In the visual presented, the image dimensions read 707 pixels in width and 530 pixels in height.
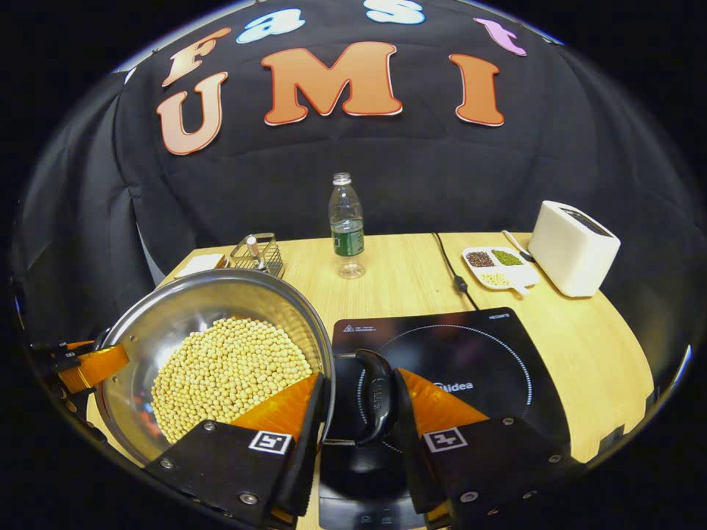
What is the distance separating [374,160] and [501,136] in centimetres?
43.4

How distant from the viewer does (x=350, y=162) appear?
59.7cm

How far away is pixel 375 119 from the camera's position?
523mm

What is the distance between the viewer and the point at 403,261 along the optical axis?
55.2 cm

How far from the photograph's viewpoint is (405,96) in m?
0.476

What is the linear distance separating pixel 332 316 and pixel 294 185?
0.444 metres

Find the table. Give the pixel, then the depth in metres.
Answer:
[397, 272], 0.517 metres

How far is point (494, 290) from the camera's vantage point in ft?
1.366

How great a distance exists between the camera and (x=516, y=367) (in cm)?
21.7

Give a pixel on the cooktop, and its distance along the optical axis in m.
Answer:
[493, 353], 0.246 m

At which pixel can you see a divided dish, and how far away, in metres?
(498,265), 0.457 metres

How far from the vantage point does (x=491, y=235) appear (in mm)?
609

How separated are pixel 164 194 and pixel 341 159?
62.8 centimetres

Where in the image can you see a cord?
(460,285)

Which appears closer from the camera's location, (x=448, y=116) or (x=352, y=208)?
(x=352, y=208)

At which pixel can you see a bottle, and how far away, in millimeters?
(346,224), 445 millimeters

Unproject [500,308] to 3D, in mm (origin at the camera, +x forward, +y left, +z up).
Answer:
(312, -231, -77)

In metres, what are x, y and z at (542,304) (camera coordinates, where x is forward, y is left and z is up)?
(0.354, -0.381, -0.087)

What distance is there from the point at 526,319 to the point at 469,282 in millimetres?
156

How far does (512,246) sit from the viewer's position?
550mm

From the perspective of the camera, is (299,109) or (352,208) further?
(299,109)

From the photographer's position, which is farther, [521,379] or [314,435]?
[521,379]

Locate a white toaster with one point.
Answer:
[574,246]
